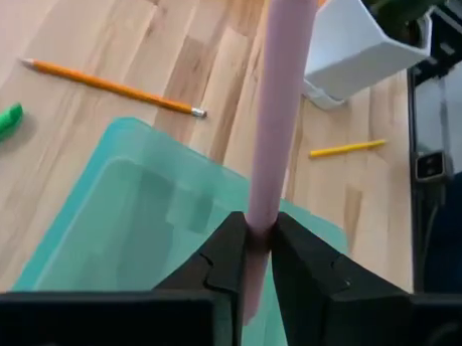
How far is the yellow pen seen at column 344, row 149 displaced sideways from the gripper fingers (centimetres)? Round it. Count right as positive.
+15
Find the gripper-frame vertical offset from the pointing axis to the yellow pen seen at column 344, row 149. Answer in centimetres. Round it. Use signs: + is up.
-7
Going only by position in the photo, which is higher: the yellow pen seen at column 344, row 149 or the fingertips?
the yellow pen seen at column 344, row 149
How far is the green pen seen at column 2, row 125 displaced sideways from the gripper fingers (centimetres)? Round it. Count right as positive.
-21
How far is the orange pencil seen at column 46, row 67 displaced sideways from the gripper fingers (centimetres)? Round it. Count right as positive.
-19
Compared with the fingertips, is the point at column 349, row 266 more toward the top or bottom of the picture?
bottom
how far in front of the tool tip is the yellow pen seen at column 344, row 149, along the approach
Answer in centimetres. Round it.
35
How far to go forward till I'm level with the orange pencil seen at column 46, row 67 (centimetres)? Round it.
23
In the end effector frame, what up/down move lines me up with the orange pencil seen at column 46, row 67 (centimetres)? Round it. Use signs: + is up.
+4
